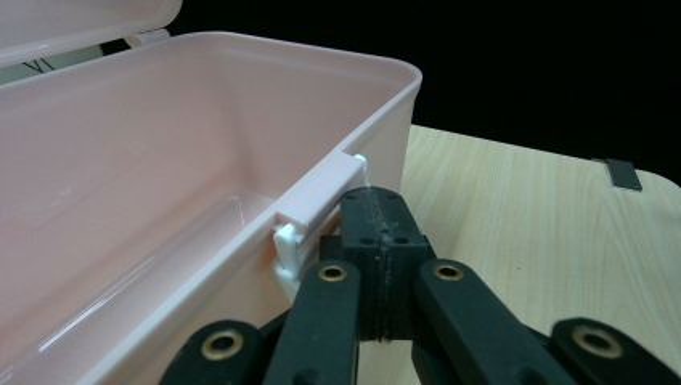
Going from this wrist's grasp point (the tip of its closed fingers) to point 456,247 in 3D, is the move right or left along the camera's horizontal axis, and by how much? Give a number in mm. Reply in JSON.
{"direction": "right", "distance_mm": 74}

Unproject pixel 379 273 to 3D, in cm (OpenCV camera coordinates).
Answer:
(0.8, 1.7, 7.5)

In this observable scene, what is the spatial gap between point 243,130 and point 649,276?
0.300m

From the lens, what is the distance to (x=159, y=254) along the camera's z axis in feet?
0.795

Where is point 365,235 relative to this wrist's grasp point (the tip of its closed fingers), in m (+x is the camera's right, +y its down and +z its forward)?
(-0.004, 0.002, -0.036)

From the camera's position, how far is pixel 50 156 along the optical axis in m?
0.173

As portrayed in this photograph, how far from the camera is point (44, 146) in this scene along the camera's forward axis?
0.170m

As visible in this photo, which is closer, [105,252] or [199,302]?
[199,302]

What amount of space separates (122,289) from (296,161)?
0.140 m

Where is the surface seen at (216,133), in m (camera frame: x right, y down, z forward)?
(-0.094, -0.044, 0.262)

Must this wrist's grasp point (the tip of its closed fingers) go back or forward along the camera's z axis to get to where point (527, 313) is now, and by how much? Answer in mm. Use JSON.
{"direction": "forward", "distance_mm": 95}

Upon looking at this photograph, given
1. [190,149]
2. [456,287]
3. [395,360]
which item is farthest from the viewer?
[190,149]

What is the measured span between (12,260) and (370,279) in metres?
0.196

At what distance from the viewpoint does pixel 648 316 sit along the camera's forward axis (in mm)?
207

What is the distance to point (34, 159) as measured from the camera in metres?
0.168

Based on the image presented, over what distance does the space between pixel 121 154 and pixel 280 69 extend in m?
0.108

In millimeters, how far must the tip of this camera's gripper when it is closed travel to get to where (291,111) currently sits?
144

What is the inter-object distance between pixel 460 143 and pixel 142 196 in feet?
0.976

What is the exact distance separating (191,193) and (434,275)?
0.234 metres

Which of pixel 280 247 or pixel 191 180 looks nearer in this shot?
pixel 280 247

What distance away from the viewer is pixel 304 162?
257 mm

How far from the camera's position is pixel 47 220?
0.587ft

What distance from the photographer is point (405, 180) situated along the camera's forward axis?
316 millimetres

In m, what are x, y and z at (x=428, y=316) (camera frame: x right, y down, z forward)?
(0.016, 0.023, 0.064)

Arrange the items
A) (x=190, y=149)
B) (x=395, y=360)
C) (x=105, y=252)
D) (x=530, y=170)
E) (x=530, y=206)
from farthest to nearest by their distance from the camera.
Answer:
1. (x=530, y=170)
2. (x=530, y=206)
3. (x=190, y=149)
4. (x=105, y=252)
5. (x=395, y=360)

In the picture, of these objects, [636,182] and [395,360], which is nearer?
[395,360]

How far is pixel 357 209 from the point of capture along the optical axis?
3.47 inches
